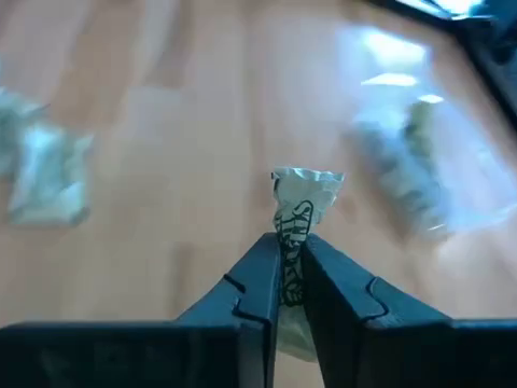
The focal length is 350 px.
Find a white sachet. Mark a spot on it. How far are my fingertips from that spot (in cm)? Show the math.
Where the fingertips would meet: pixel (297, 252), depth: about 10.9 cm
White sachet: pixel (305, 188), depth: about 10.1 cm
Forward = object depth - fingertip depth = 10.1 - 10.9 = -0.8 cm
Right of the fingertips: about 0.2 cm
Down from the fingertips: about -2.0 cm
Straight-line distance = sqrt(forward^2 + right^2 + down^2) = sqrt((-0.8)^2 + 0.2^2 + (-2.0)^2) = 2.2 cm
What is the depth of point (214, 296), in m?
0.066
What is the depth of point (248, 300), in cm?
6.5
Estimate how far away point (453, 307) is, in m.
0.248
